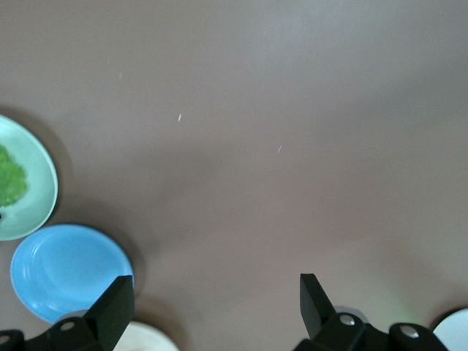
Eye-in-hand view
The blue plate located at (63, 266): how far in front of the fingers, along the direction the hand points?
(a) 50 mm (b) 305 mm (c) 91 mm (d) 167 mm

(b) 305 mm

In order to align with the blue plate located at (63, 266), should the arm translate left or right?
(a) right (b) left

(b) left

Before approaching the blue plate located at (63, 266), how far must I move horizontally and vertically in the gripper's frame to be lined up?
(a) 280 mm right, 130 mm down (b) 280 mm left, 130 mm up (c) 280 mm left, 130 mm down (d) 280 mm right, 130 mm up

(c) 280 mm left, 130 mm down

